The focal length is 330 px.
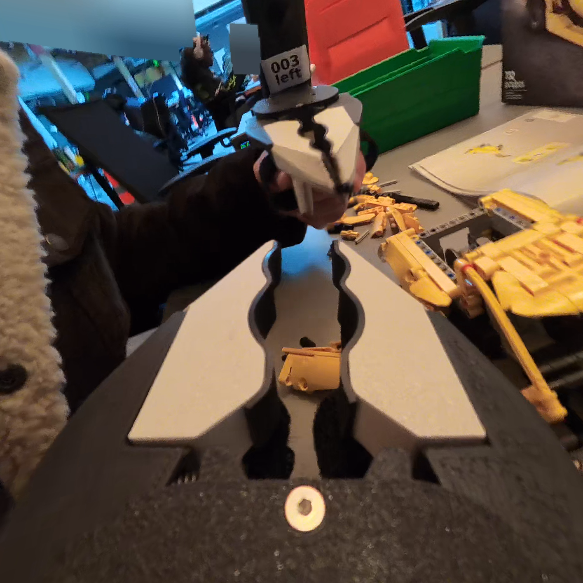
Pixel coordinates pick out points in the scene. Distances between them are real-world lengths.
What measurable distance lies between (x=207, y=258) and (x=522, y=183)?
1.100 ft

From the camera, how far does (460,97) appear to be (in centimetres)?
49.1

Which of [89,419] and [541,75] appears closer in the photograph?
[89,419]

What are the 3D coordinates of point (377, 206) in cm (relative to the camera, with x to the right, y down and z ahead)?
(10.6, -10.6, 39.9)

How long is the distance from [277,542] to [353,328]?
62 millimetres

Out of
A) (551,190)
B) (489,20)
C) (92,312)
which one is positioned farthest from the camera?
(489,20)

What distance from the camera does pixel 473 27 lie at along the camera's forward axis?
90.4cm

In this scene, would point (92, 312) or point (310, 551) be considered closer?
point (310, 551)

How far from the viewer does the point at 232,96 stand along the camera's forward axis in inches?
111.12

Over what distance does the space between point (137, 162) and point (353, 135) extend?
119.8 cm

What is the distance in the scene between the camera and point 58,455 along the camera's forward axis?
0.064 meters

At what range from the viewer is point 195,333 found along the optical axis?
8.9 cm

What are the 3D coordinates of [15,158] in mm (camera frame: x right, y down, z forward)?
(-139, -68, 174)

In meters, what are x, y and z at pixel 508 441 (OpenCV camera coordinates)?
(0.041, 0.028, 0.061)

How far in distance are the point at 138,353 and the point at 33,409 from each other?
142mm

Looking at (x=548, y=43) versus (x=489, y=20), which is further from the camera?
(x=489, y=20)

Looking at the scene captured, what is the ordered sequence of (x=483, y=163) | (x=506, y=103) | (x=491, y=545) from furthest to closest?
(x=506, y=103)
(x=483, y=163)
(x=491, y=545)

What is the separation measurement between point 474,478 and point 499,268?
0.468 feet

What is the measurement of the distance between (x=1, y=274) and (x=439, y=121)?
57.7 cm

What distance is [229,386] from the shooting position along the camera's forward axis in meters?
0.075

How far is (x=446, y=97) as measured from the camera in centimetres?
49.0

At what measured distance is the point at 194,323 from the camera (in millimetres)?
93

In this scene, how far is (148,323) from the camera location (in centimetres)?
44.6
